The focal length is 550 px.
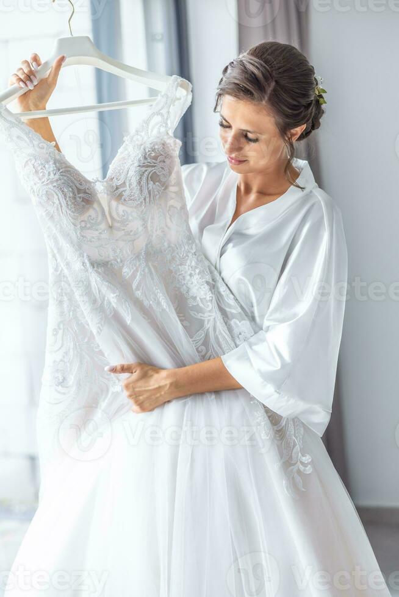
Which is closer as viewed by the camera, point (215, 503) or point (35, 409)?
point (215, 503)

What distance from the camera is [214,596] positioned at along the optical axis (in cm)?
96

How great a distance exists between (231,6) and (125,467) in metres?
1.50

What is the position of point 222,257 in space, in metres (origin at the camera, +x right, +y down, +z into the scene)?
(0.05, -0.09, 1.22)

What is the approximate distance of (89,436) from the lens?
1137 millimetres

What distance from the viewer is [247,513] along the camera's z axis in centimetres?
104

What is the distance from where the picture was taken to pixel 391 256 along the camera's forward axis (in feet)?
6.10

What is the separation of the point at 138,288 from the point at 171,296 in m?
0.09

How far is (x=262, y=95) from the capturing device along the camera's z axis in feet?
3.67

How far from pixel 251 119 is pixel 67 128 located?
84cm

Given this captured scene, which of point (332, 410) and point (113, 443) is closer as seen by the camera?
point (113, 443)

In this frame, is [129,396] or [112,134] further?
[112,134]

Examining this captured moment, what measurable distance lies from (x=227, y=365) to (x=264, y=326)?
0.12 meters

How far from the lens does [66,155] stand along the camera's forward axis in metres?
1.77

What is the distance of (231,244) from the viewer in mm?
1224

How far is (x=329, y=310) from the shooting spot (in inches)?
45.1

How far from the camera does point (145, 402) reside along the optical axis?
3.71ft

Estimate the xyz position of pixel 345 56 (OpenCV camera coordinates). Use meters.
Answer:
(0.47, -0.78, 1.77)

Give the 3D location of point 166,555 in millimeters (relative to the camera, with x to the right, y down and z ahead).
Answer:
(-58, 459, 977)

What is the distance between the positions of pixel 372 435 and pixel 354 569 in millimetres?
910

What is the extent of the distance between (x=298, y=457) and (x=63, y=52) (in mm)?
961
